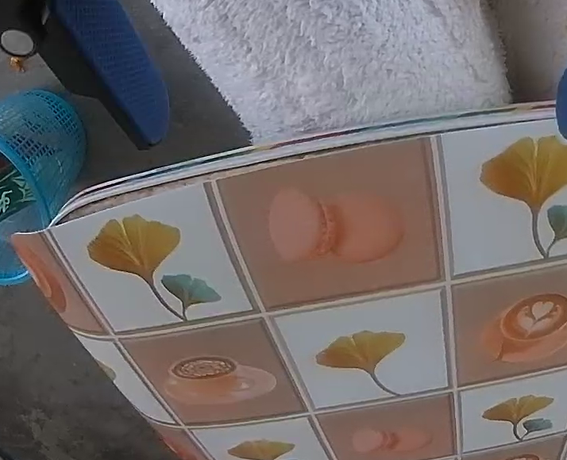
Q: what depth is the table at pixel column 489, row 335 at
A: 10.2 inches.
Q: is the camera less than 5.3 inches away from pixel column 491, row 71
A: No.
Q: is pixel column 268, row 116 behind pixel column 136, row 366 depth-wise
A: No.
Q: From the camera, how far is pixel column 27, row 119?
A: 23.6 inches.
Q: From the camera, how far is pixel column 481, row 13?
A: 8.0 inches.
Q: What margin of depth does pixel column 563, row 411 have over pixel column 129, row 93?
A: 8.2 inches.
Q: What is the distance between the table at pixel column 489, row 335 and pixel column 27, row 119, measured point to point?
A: 24.6 inches.
